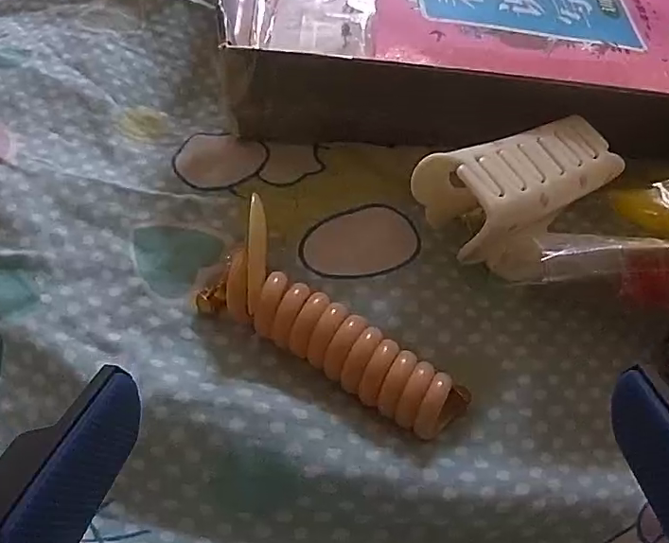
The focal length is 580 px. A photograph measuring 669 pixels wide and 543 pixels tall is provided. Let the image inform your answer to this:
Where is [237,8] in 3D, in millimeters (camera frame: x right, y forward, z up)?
(-37, 199, 97)

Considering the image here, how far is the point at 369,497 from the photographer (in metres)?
0.134

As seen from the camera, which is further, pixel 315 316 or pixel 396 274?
pixel 396 274

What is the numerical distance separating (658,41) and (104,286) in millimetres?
288

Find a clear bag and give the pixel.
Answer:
[326, 14]

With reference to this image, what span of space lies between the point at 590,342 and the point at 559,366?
1.5 cm

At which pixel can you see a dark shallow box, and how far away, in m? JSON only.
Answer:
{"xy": [279, 104], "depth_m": 0.184}

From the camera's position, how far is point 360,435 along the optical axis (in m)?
0.141

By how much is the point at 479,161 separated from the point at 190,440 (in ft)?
0.347

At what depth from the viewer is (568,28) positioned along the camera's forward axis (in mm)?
253

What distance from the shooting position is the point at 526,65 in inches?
9.20

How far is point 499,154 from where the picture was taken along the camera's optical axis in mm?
159

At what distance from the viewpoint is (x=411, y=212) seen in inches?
7.31

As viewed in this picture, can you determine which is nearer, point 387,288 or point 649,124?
point 387,288

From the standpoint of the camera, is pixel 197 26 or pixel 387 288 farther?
pixel 197 26

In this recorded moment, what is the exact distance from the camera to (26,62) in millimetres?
204

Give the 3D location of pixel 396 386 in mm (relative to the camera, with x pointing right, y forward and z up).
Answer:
(15, 141, -28)

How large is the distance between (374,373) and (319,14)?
0.153 m

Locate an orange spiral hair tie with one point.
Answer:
(345, 341)

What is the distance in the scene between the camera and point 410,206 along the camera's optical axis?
0.614ft
